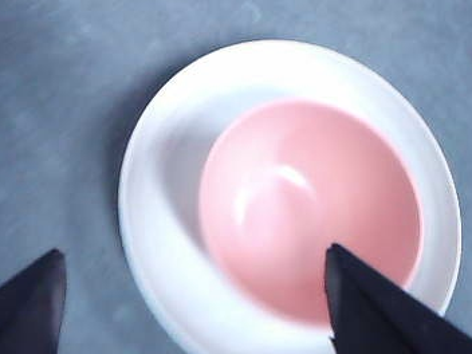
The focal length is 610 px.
What lateral correction lines the TCP up with the white plate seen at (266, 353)? Tell me briefly.
About 1.4 in to the right, I think.

How far does the camera sit from the white plate? Tell me briefly.
12.9 in from the camera.

Using the camera on my hand, how far up or down is the white plate from where I point? Tell me briefly.
Roughly 6.4 in down.

